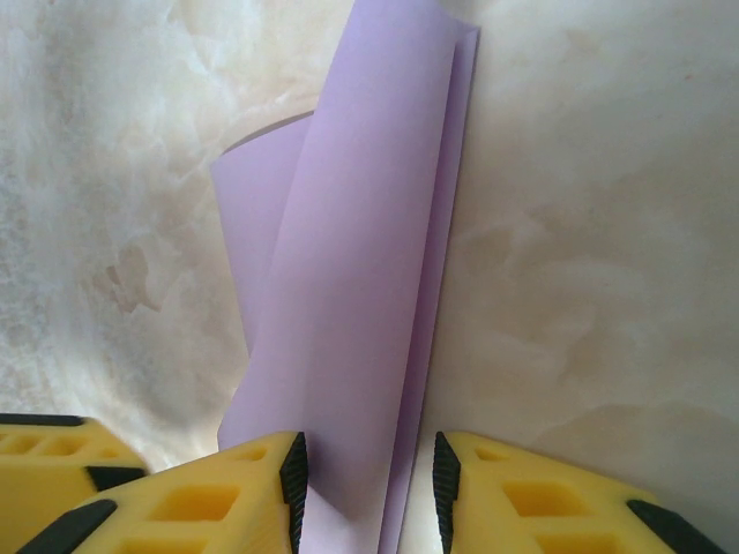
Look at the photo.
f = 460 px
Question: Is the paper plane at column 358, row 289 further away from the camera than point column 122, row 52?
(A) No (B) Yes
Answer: (A) No

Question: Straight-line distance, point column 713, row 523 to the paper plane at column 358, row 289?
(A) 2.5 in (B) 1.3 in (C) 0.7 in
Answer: (A) 2.5 in

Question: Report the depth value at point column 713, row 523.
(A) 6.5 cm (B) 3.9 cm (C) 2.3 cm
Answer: (A) 6.5 cm

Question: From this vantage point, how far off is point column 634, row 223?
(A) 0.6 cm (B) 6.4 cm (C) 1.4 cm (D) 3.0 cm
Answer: (B) 6.4 cm

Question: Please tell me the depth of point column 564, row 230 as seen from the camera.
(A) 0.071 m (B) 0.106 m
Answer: (A) 0.071 m

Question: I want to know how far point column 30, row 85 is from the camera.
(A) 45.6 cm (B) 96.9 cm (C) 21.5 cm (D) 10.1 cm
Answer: (C) 21.5 cm

